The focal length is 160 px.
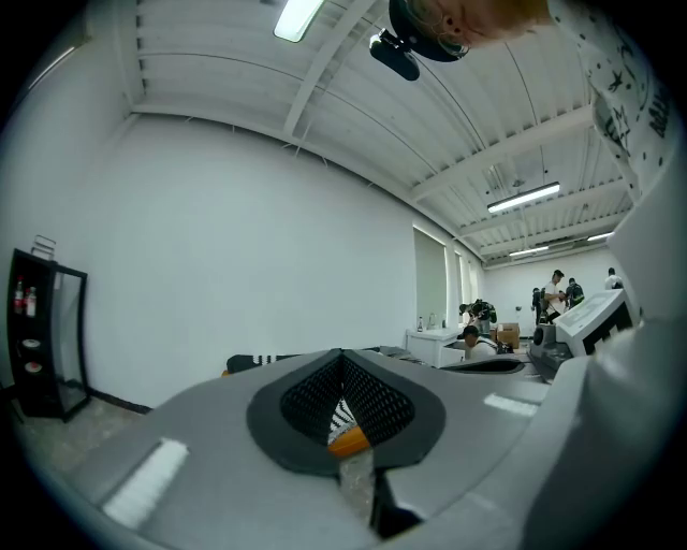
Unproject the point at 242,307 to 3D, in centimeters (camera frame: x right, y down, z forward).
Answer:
(-75.2, 25.3, 107.1)

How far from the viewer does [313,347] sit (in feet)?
4.32

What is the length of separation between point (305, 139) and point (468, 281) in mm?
4682

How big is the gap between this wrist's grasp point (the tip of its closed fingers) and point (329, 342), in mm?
1418

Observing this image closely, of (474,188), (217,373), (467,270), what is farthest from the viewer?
(467,270)

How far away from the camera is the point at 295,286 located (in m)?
1.32

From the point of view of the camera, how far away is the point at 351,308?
1582 millimetres

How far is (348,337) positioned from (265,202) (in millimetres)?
1460

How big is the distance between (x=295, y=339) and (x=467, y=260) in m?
4.70

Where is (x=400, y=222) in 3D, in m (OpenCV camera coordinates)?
(0.836, -0.744, 2.243)

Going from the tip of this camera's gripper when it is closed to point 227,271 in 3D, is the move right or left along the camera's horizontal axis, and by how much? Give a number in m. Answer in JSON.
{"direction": "left", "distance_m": 0.869}

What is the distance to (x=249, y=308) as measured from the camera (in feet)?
3.61

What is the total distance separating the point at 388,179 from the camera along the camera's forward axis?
6.361 ft

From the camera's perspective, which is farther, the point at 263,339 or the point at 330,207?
the point at 330,207

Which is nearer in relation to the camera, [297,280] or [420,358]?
[297,280]

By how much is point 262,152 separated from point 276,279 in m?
1.28

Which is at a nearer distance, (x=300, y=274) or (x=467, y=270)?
(x=300, y=274)

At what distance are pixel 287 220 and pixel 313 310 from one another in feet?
2.72

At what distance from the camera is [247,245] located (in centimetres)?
115.1

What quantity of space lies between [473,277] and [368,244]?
416.4 cm

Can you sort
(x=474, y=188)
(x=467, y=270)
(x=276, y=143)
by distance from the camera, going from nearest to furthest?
(x=276, y=143)
(x=474, y=188)
(x=467, y=270)

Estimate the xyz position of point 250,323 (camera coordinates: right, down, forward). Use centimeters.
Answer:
(-69.5, 37.6, 108.5)

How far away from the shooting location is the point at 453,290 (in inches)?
123.47

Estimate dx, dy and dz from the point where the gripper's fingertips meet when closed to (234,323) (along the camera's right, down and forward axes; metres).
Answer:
(-0.803, 0.313, 0.912)

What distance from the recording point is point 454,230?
3.00m

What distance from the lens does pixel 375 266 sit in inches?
72.14

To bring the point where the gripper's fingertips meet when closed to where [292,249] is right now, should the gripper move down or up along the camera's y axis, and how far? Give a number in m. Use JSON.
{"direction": "up", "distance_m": 0.259}
